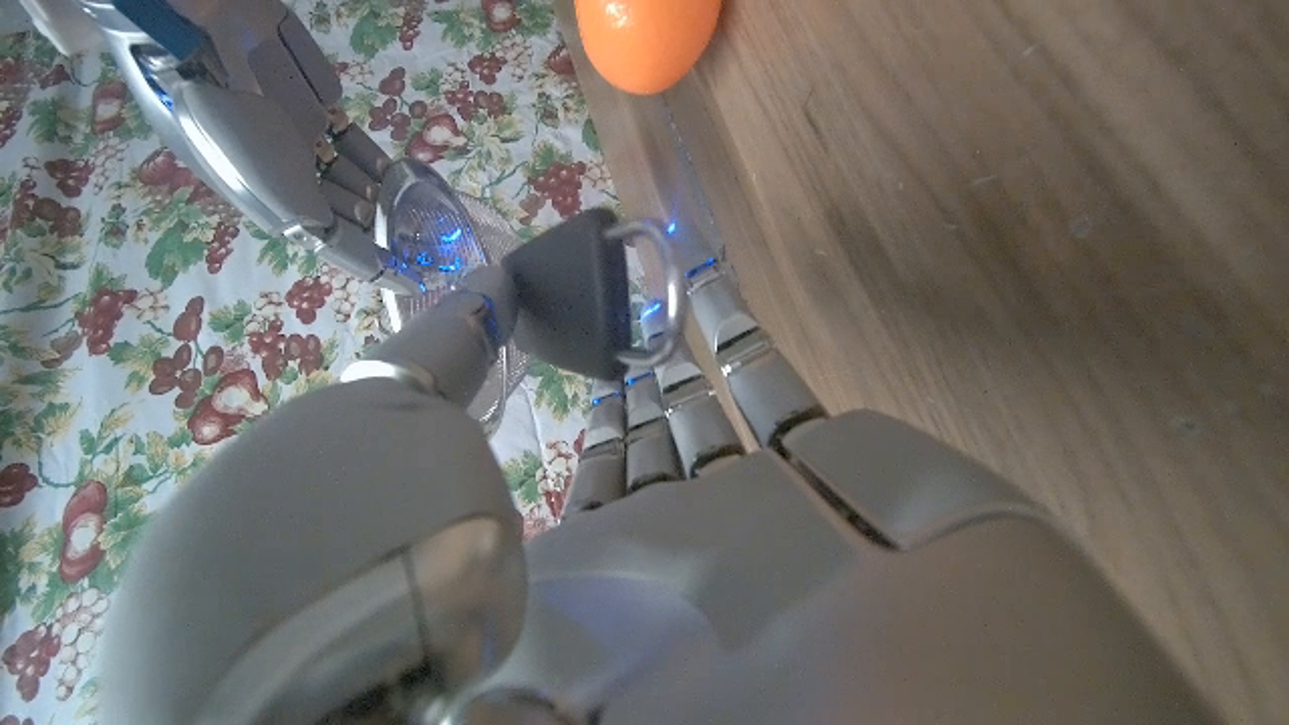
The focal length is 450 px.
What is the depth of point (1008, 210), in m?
0.120
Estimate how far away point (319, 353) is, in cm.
55.8
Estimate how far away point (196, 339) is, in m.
0.561
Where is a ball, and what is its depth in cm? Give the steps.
Location: (645, 37)
Opposite edges: (585, 47), (707, 47)
Size in the image = 707 - 585 = 122 px
True size ≈ 6.1 cm
Depth = focal length * true size / size in the image = 450 * 6.1 / 122 = 22.5 cm
